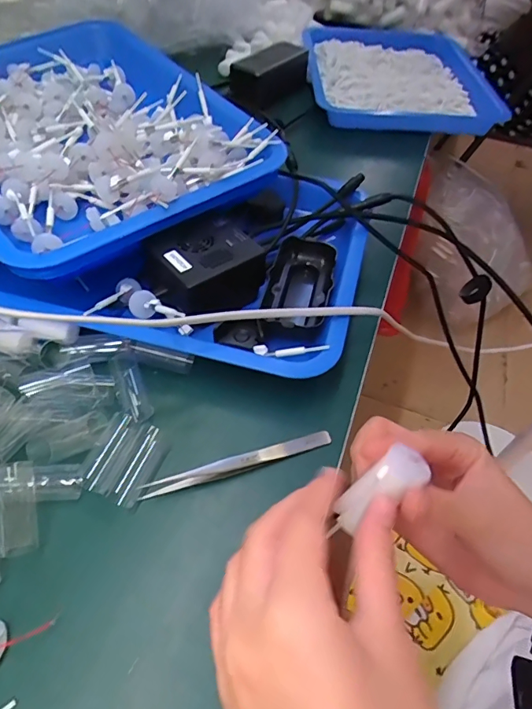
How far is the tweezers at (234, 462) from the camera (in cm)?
30.8
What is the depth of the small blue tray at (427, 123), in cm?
68.7
